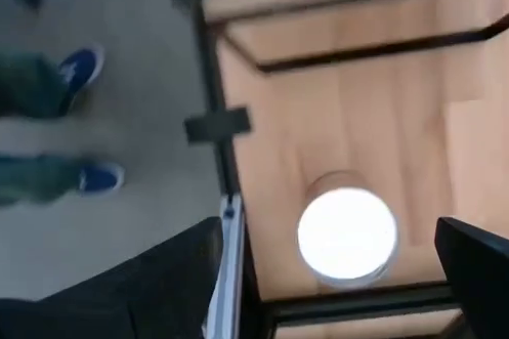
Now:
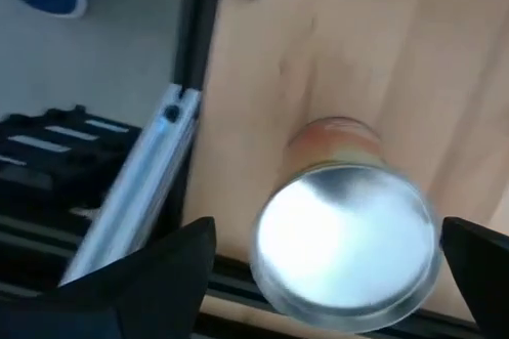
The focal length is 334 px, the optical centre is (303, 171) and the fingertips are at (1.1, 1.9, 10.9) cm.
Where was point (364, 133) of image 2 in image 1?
[344, 177]
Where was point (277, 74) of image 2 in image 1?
[279, 166]
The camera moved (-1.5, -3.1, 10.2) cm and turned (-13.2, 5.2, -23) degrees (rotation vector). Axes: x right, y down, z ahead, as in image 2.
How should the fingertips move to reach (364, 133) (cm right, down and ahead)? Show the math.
Match in image 1: (344, 177)
Lens distortion: small
Corrected for the turn = (344, 177) rotated by (13.2, -5.2, 23) degrees = (324, 111)
Parallax in x = 324 − 364 = -40 px
Pixels from centre = 324 − 303 = 21 px
Depth = (focal length × move right − pixels from centre × move ahead) / parallax = (334 × (-1.5) − 21 × 10.2) / (-40) = (-501 − 214.2) / (-40) = -715.2 / (-40) = 17.9 cm
Right of the camera = (x − centre x) × depth / focal length = (364 − 303) × 17.9 / 334 = 3.3 cm
Down from the camera = (y − centre y) × depth / focal length = (133 − 171) × 17.9 / 334 = -2.0 cm
Offset = (right, down, depth) − fingertips = (3.3, -2.0, 17.9) − (1.1, 1.9, 10.9) = (2.2, -3.9, 7.0) cm
Between the fingers? no
